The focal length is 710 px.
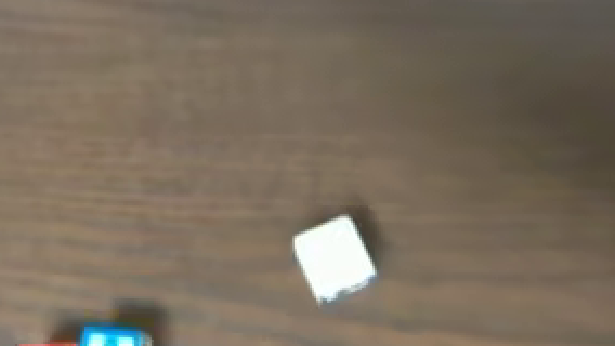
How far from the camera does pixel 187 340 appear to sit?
360mm

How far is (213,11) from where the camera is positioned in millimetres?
425

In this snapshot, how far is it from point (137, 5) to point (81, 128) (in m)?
0.08

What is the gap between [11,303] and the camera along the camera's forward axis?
1.202ft

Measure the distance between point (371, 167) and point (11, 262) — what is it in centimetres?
20.6

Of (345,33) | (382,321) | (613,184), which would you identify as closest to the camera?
(382,321)

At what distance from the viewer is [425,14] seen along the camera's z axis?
0.42 meters

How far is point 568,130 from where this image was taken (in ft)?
1.31

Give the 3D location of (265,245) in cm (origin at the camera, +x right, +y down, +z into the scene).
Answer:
(-2.3, 3.9, 37.8)

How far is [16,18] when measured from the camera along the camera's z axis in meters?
0.42

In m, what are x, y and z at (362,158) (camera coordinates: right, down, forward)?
(0.029, -0.007, 0.394)

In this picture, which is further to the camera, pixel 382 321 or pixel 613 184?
pixel 613 184

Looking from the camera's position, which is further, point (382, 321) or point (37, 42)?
point (37, 42)

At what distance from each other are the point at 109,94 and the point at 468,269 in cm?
22.4

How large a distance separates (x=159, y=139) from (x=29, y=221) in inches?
3.45

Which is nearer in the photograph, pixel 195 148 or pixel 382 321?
pixel 382 321

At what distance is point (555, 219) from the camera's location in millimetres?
382

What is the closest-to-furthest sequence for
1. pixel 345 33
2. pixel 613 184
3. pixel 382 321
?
pixel 382 321
pixel 613 184
pixel 345 33

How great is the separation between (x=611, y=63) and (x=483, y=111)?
2.90 inches

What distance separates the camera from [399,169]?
0.39 metres

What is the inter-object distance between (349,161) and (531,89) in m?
0.11

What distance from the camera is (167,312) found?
1.198ft

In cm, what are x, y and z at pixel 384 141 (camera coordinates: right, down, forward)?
(4.0, -1.6, 39.7)
